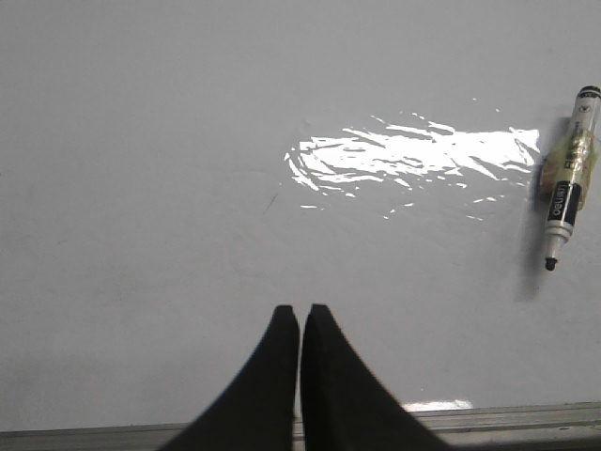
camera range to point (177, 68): 0.332m
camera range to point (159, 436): 0.251m
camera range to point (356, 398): 0.075m
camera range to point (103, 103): 0.317m
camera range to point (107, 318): 0.266m
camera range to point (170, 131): 0.312m
